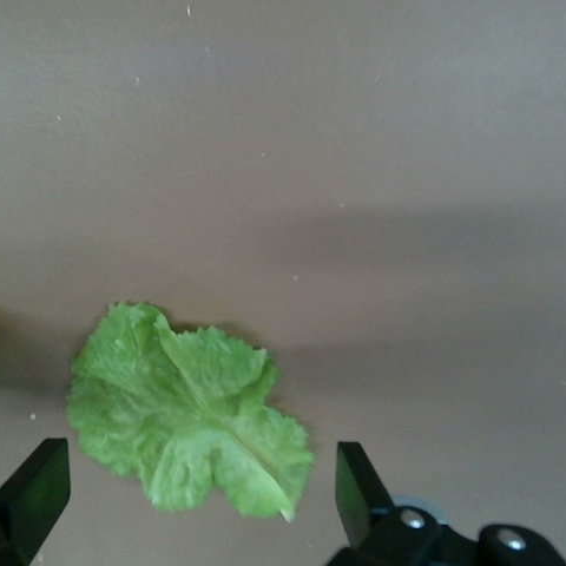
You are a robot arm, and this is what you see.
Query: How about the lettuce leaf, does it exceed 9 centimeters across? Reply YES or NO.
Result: YES
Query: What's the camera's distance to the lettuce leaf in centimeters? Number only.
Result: 26.3
